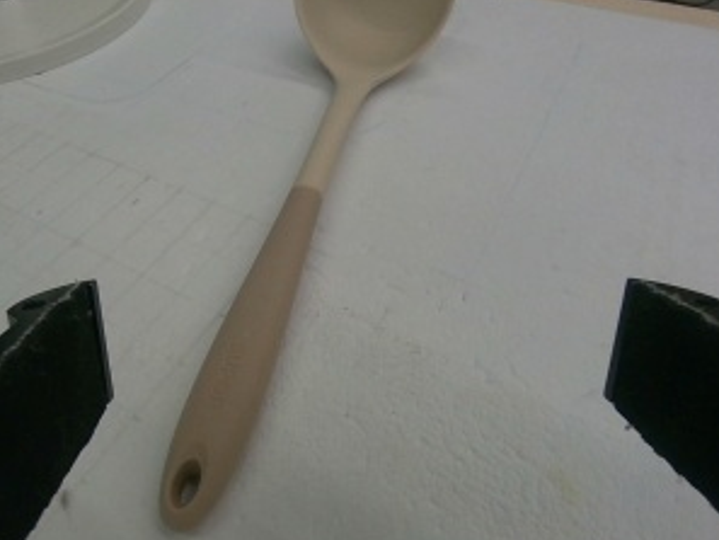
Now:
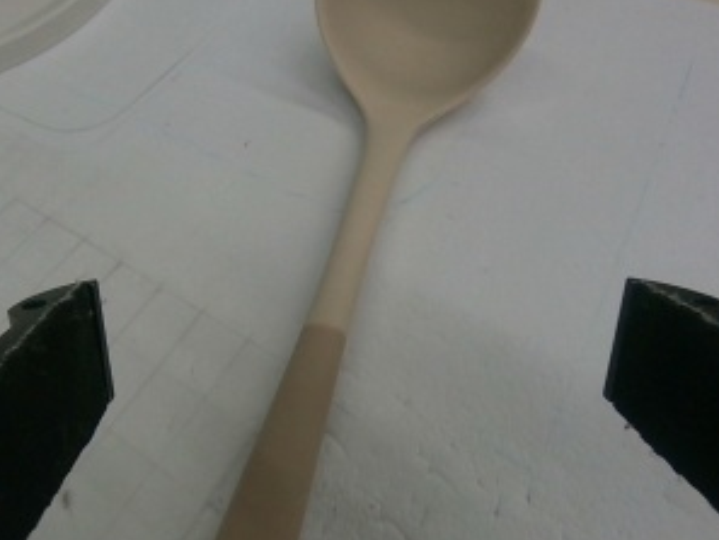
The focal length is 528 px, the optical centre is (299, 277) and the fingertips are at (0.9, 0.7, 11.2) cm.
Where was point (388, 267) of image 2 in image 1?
[352, 170]
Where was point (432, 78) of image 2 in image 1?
[382, 52]
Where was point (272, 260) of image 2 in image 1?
[265, 169]
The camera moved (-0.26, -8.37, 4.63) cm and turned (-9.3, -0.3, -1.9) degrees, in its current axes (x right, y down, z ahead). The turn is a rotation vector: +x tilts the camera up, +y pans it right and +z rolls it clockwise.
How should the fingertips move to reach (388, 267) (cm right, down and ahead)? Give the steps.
Same point in image 1: (352, 170)
Lens distortion: small
Without the rotation = (352, 170) rotated by (9.3, 0.3, 1.9) degrees = (363, 79)
Shift in y = 79 - 267 = -188 px
Pixels from centre = 79 - 277 = -198 px
Depth = (focal length · move down - pixels from centre · move ahead) / shift = (528 · (-8.37) - (-198) · 4.63) / (-188) = (-4419.36 - (-916.74)) / (-188) = -3502.62 / (-188) = 18.6 cm
Right of the camera = (x - centre x) · depth / focal length = (388 - 299) · 18.6 / 528 = 3.1 cm
Down from the camera = (y - centre y) · depth / focal length = (267 - 277) · 18.6 / 528 = -0.4 cm
From the fingertips = (right, down, depth) - fingertips = (3.1, -0.4, 18.6) - (0.9, 0.7, 11.2) = (2.2, -1.1, 7.4) cm
Would closing now pinch that exact spot? no
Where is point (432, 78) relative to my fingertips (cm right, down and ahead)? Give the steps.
Same point in image 1: (382, 52)
Lens distortion: small
Without the rotation = (382, 52) rotated by (9.3, 0.3, 1.9) degrees = (402, -55)
Shift in y = -55 - 78 = -133 px
Pixels from centre = -55 - 277 = -332 px
Depth = (focal length · move down - pixels from centre · move ahead) / shift = (528 · (-8.37) - (-332) · 4.63) / (-133) = (-4419.36 - (-1537.16)) / (-133) = -2882.2 / (-133) = 21.7 cm
Right of the camera = (x - centre x) · depth / focal length = (432 - 299) · 21.7 / 528 = 5.5 cm
Down from the camera = (y - centre y) · depth / focal length = (78 - 277) · 21.7 / 528 = -8.2 cm
From the fingertips = (right, down, depth) - fingertips = (5.5, -8.2, 21.7) - (0.9, 0.7, 11.2) = (4.6, -8.9, 10.5) cm
Would closing now pinch that exact spot? no
